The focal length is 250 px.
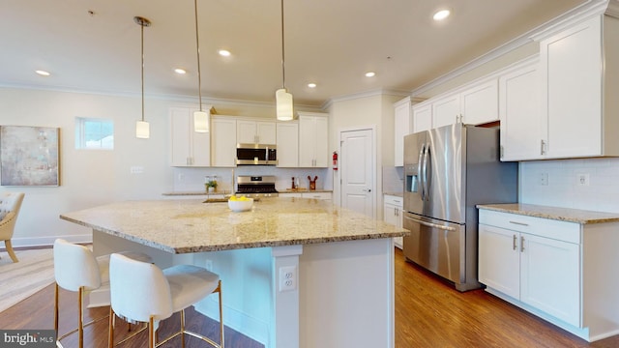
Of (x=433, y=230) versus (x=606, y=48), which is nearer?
(x=606, y=48)

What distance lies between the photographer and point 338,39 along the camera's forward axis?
2666 millimetres

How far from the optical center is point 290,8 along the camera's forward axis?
216cm

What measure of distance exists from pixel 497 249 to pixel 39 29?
4.99 meters

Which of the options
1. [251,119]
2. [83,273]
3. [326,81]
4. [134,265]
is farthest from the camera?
[251,119]

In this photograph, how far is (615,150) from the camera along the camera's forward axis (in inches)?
74.4

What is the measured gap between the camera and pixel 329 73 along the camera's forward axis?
3.56 m

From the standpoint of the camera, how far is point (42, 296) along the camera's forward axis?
2459 millimetres

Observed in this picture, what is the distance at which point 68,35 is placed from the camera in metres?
2.57

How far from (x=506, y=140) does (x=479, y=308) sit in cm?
166

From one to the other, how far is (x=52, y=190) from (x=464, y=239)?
611 cm

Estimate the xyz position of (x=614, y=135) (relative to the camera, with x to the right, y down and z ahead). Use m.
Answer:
(2.32, -0.29, 1.88)

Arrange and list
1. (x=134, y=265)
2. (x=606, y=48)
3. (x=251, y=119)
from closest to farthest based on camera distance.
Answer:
(x=134, y=265), (x=606, y=48), (x=251, y=119)

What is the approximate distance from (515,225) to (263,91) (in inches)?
153

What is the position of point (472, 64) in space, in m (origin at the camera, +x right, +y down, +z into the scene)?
(2.10, -1.42, 3.18)

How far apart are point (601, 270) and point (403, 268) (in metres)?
1.76

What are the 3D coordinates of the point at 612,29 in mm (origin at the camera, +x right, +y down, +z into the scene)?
(2267, -1081, 1847)

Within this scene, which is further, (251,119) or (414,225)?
(251,119)

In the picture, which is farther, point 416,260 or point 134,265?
point 416,260

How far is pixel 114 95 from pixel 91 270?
4112mm

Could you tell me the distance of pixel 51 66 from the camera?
3.30m

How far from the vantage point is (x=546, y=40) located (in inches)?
84.1

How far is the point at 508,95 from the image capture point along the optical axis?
251 cm
